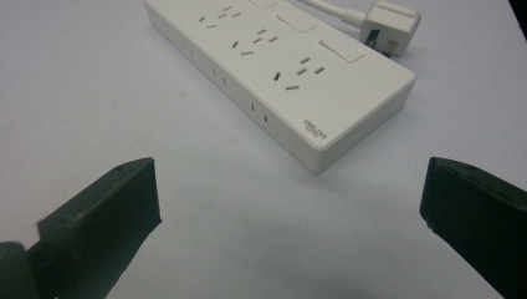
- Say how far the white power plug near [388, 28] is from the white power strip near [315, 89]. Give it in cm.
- 7.9 cm
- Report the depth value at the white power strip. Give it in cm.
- 15.8 cm
